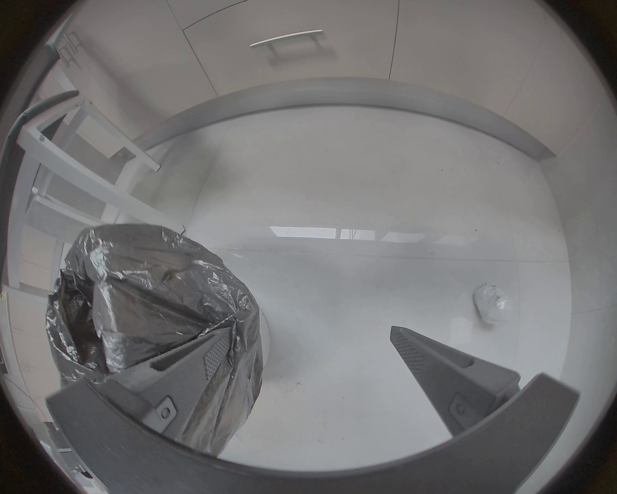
The spot at (294, 394) and the spot at (316, 290): distance, in cm?
19cm
what depth is the spot at (294, 394) at
(in cm)
23cm
Going by depth from the camera, is the spot at (293, 401) the nearer one relative to the spot at (345, 95)?
yes
I'd like the distance from the camera to the spot at (403, 226). (in cm)
29cm
how far between the spot at (293, 401) and the spot at (321, 133)
(in cm)
58cm
Tell me how far it is between the spot at (172, 158) and the spot at (403, 226). (in cm)
75cm
How far from the camera would you say the spot at (321, 133) is, in cm?
38cm
What's the distance from my viewpoint to the spot at (316, 290), in cm?
28cm
